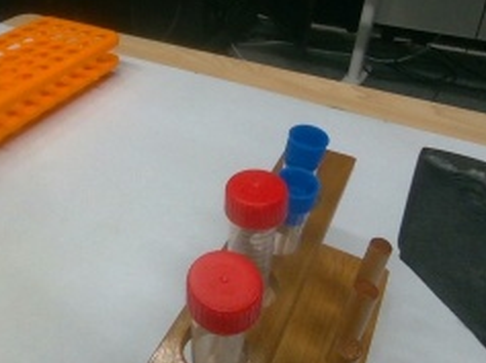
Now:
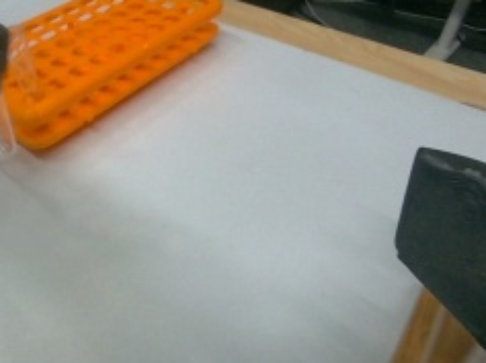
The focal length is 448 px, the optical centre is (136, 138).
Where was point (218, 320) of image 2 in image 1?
[101, 290]
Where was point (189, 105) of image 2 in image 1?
[91, 123]
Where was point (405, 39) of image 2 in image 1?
[320, 72]
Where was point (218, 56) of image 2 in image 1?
[119, 82]
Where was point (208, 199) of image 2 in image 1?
[100, 197]
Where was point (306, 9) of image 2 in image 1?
[232, 51]
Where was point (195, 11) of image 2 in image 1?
[94, 44]
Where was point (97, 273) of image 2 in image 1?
out of view
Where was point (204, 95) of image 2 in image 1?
[104, 114]
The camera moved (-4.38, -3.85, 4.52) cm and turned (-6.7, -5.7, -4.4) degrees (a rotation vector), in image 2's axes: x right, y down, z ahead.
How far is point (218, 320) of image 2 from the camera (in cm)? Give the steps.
Match in image 1: (101, 290)
Lens distortion: small
Without the rotation = (101, 290) rotated by (6.7, 5.7, 4.4) degrees = (137, 232)
Disparity in y = 232 - 320 = -88 px
Pixels from centre = 232 - 138 = 94 px
Depth = (focal length × move down - pixels from centre × move ahead) / disparity = (448 × (-3.85) - 94 × 4.52) / (-88) = (-1724.8 - 424.88) / (-88) = -2149.68 / (-88) = 24.4 cm
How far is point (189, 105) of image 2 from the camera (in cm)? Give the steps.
Match in image 1: (91, 123)
Lens distortion: small
Without the rotation = (91, 123) rotated by (6.7, 5.7, 4.4) degrees = (139, 69)
Disparity in x = 139 - 189 = -50 px
Pixels from centre = 139 - 136 = 3 px
Depth = (focal length × move right - pixels from centre × move ahead) / disparity = (448 × (-4.38) - 3 × 4.52) / (-50) = (-1962.24 - 13.56) / (-50) = -1975.8 / (-50) = 39.5 cm
